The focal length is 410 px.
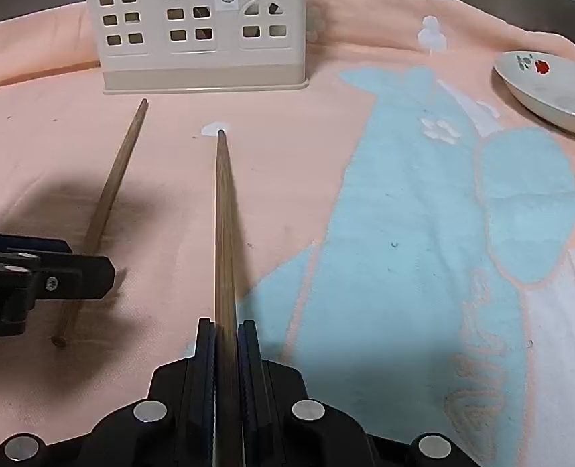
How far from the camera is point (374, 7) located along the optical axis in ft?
1.31

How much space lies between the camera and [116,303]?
0.17m

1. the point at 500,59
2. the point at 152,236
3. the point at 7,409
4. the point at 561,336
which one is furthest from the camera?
the point at 500,59

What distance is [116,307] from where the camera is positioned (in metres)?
0.16

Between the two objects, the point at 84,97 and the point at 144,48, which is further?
the point at 84,97

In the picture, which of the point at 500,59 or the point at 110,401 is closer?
the point at 110,401

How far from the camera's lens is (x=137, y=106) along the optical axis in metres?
0.32

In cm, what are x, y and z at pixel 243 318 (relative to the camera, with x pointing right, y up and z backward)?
(-1.7, -3.5, -16.5)

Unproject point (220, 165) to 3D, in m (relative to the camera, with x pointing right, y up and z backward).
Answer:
(-0.040, 0.041, -0.245)

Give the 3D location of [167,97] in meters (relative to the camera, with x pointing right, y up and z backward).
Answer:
(-0.100, 0.118, -0.330)

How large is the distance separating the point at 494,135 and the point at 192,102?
25.0 centimetres

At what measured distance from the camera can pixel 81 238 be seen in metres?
0.20

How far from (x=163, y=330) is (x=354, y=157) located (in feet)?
0.54

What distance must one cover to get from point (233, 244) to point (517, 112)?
307 millimetres

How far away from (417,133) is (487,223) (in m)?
0.10

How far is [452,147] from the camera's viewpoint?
27.6 centimetres

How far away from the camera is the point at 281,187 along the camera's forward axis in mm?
233

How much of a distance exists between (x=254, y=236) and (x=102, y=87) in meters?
0.27

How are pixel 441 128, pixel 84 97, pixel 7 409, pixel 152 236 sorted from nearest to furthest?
pixel 7 409, pixel 152 236, pixel 441 128, pixel 84 97

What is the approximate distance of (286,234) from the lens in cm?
20.4

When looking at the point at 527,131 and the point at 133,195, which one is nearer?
the point at 133,195

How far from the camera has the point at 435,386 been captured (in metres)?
0.14

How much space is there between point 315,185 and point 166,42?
19.2 centimetres
